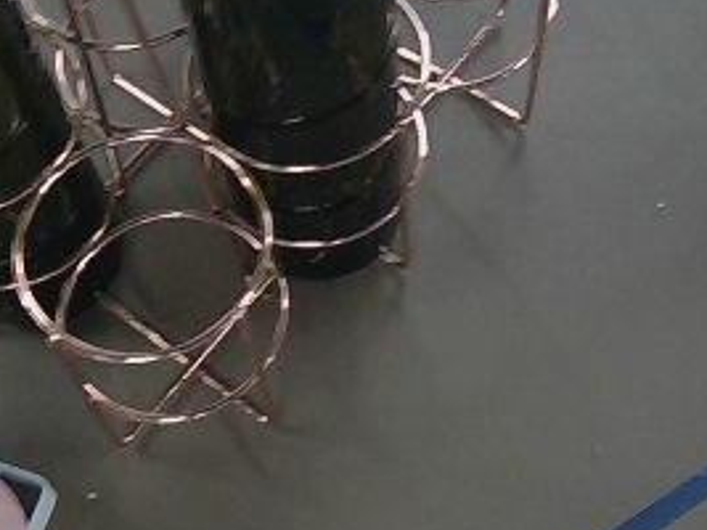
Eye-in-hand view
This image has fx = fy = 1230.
Question: Work out how far point [530, 25] is from the camera's viewpoint.
1) 0.40 m 2) 0.57 m
Answer: 2

Question: Please determine whether point [9, 120] is closer to the camera than point [184, 176].
1) No 2) Yes
Answer: 2

Question: Camera-to-point [703, 284] range?
1) 0.20 m 2) 0.32 m 3) 0.51 m 4) 0.13 m
Answer: 3

Question: Compared with point [279, 504], is point [123, 19] closer to the camera?
1) Yes 2) No
Answer: 2

Question: Need depth of point [642, 46] from the camera.
1) 1.04 m 2) 0.56 m 3) 1.93 m
Answer: 2

